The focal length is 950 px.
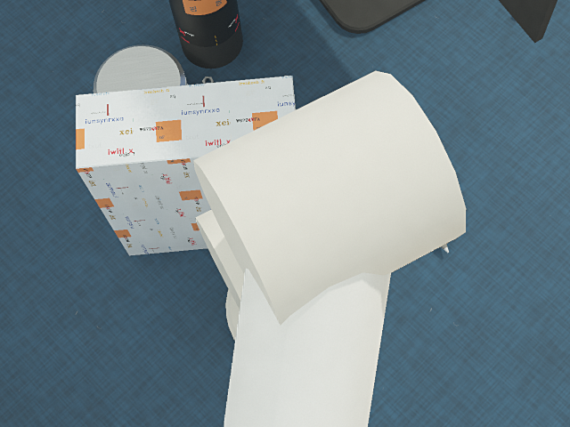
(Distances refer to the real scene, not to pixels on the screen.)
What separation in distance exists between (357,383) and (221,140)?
11.71 inches

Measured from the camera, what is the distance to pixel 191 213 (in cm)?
76.6

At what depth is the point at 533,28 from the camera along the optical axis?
75.7 centimetres

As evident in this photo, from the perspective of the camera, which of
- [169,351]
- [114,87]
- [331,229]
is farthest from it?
[114,87]

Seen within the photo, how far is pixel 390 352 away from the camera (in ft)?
2.648

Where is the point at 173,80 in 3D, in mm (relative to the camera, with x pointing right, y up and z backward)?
(-102, 122, -872)

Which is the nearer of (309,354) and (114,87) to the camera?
(309,354)

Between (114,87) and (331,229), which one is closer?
(331,229)

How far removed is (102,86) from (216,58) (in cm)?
11.0

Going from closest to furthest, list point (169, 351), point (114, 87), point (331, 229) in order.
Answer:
point (331, 229), point (169, 351), point (114, 87)

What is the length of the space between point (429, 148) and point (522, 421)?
1.502ft

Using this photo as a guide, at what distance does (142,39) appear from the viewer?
93.0 centimetres

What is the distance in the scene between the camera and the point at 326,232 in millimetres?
386

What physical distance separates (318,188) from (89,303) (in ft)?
1.619

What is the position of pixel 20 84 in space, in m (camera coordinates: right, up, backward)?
(-0.253, 0.124, -0.917)

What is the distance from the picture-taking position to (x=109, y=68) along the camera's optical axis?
34.61 inches

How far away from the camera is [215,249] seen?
605 mm

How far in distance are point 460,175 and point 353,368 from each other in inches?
19.00

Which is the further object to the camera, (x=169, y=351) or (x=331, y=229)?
(x=169, y=351)

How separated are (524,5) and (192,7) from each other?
0.909ft

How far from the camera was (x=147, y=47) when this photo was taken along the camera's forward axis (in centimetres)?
88.5

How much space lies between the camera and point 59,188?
2.874 ft

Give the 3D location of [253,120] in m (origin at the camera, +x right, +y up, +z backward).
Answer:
(-0.022, 0.066, -0.677)
